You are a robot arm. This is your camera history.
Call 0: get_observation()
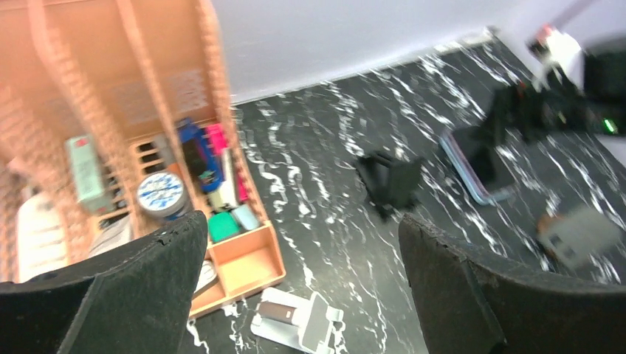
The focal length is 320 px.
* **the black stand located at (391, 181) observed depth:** 49.7 cm
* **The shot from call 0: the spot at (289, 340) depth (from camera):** 43.6 cm
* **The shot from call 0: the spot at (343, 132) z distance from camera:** 63.0 cm
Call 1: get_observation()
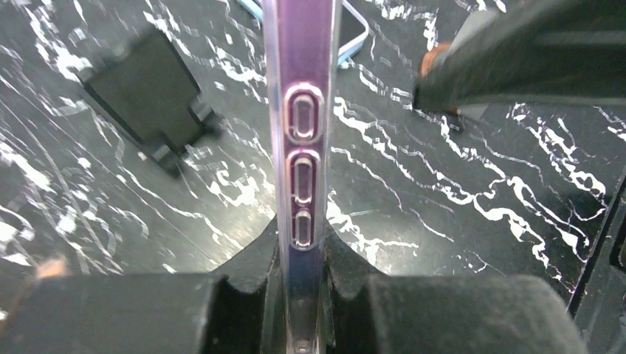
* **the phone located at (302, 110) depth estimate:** 5.0 cm
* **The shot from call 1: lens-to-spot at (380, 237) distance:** 30.5 cm
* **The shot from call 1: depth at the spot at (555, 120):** 38.0 cm
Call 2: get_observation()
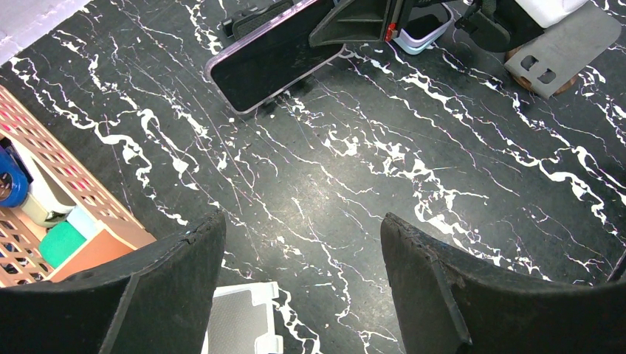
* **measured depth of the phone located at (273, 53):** 33.0 cm
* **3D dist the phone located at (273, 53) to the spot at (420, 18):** 21.2 cm
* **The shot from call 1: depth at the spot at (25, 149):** 27.8 cm
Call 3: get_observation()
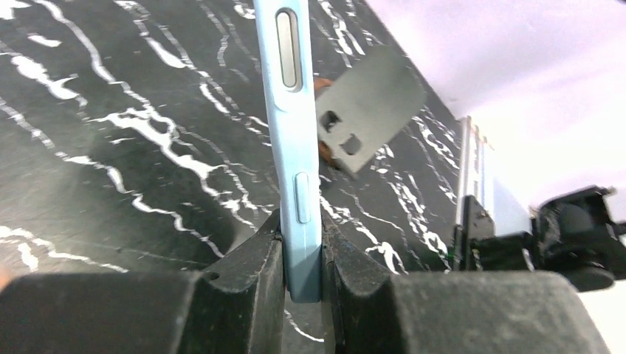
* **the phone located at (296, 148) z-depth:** 8.6 cm
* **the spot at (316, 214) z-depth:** 9.8 cm
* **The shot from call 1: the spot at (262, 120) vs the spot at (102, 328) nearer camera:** the spot at (102, 328)
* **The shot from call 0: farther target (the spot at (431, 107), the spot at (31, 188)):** the spot at (431, 107)
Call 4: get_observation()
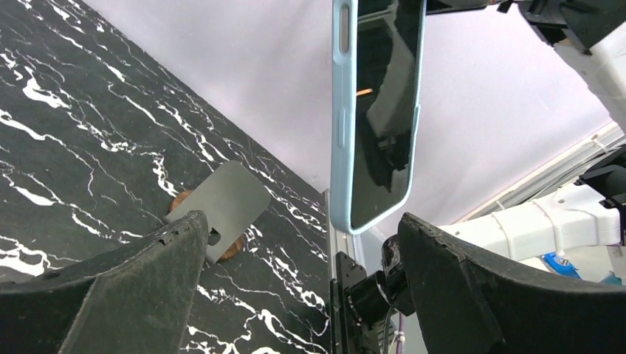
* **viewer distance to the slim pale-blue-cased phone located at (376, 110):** 15.4 cm
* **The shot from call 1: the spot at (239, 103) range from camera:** 32.2 cm
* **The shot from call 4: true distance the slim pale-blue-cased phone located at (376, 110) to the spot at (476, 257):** 8.6 cm
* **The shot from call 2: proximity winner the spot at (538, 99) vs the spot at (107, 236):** the spot at (107, 236)
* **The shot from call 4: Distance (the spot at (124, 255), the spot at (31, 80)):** 35.1 cm
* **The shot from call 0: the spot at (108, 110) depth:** 46.7 cm
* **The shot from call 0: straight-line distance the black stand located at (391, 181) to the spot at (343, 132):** 17.6 cm
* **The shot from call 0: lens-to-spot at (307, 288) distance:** 48.2 cm
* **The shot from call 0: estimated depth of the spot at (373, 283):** 49.6 cm
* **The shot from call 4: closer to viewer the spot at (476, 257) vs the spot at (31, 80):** the spot at (476, 257)
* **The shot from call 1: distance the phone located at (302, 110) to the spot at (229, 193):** 25.6 cm
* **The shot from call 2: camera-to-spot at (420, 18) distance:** 40.7 cm
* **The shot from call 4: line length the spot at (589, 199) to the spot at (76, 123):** 57.1 cm
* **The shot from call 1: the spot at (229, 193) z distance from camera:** 29.5 cm
